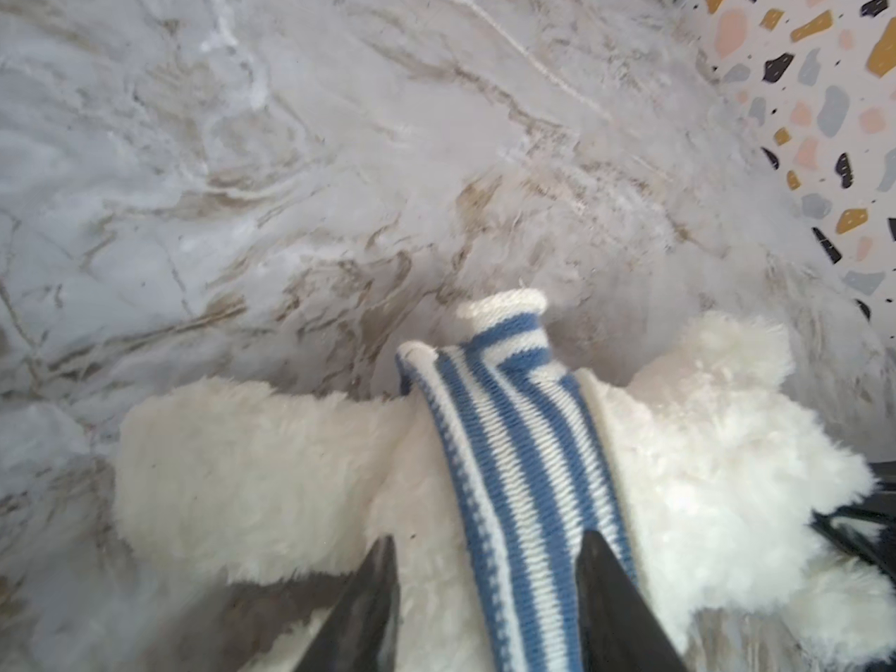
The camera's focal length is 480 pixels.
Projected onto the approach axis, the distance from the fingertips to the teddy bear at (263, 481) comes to 5.9 centimetres.
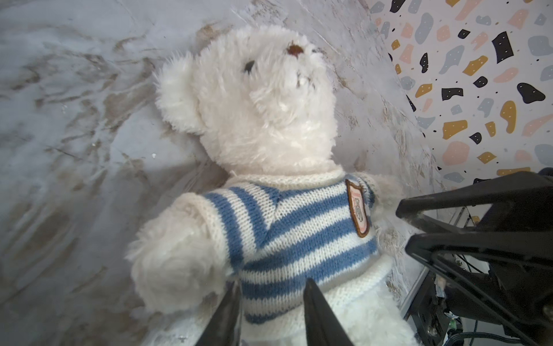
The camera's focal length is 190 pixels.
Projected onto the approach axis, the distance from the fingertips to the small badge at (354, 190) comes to 6.0 centimetres.
